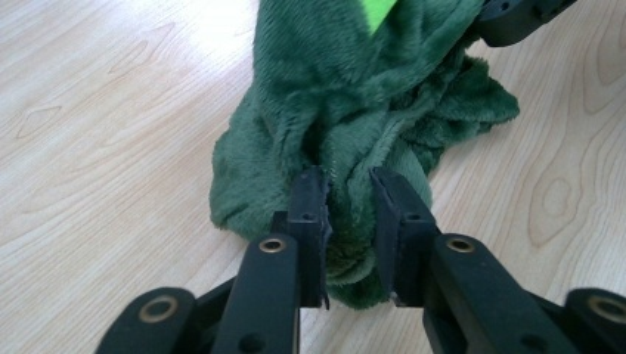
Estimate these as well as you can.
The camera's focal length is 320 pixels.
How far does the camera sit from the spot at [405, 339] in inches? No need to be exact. 6
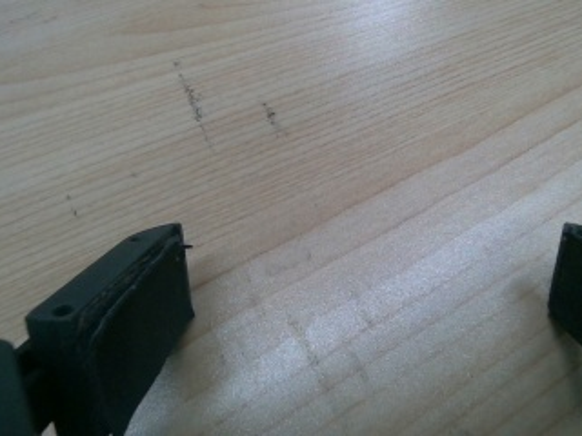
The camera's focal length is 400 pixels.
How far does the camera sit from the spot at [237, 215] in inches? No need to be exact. 4
